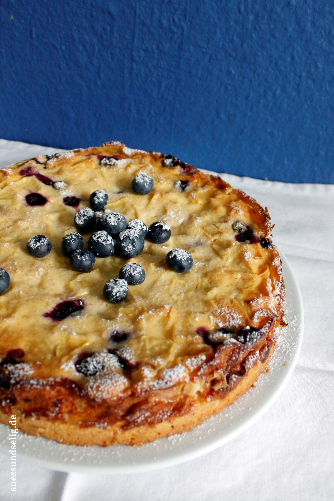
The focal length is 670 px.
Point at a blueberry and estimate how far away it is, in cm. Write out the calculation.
Position in the image: (65, 309)
Opposite edges: (43, 316), (83, 302)
Apparent size = sqrt((83 - 43)^2 + (316 - 302)^2) = 42 px
Actual size ≈ 3.0 cm
Depth = focal length * actual size / apparent size = 670 * 3.0 / 42 = 47.9 cm
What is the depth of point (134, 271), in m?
0.485
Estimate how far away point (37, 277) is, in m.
0.494
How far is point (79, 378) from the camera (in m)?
0.432
